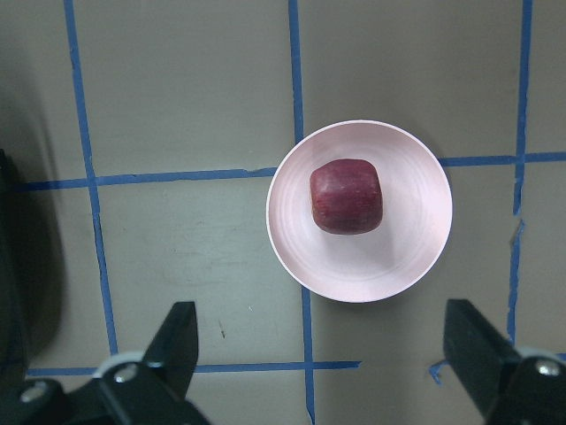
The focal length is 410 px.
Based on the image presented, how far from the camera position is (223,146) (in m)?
0.459

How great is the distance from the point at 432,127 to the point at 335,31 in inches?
5.74

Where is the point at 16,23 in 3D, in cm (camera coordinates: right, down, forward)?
(-29.5, -20.2, 44.2)

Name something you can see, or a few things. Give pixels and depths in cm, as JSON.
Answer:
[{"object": "apple", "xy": [346, 196], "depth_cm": 38.0}, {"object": "plate", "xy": [408, 257], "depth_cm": 46.2}]

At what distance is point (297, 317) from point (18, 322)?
0.312 metres

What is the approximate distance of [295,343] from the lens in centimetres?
50.1

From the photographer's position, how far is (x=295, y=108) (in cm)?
44.9

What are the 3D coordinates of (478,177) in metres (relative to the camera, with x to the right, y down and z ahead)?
(0.207, -0.037, 0.456)

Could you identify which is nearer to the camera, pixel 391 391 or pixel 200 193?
pixel 200 193

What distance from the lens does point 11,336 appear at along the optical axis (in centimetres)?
45.4

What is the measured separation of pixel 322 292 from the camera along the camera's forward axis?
45.7 centimetres

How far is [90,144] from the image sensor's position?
46.4 cm

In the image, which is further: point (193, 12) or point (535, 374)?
point (193, 12)

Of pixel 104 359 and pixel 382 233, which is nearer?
pixel 382 233

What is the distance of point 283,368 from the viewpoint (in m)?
0.507

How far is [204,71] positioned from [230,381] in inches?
14.48

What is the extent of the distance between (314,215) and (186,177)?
16.0cm

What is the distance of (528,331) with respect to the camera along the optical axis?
19.20 inches
